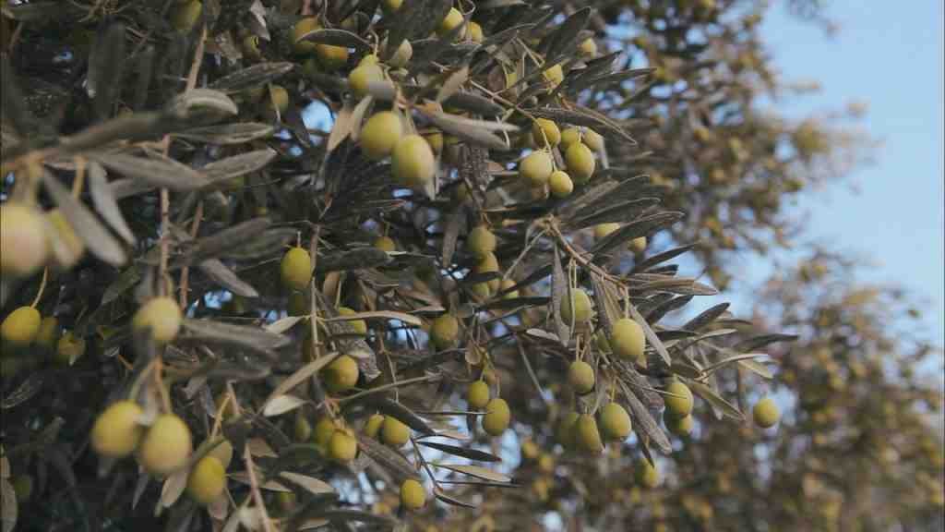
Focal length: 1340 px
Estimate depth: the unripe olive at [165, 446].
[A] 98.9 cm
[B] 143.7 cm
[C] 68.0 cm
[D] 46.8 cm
[D]
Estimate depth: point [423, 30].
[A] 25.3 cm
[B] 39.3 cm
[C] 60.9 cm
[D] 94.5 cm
[C]
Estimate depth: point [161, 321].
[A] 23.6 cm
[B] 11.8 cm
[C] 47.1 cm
[C]
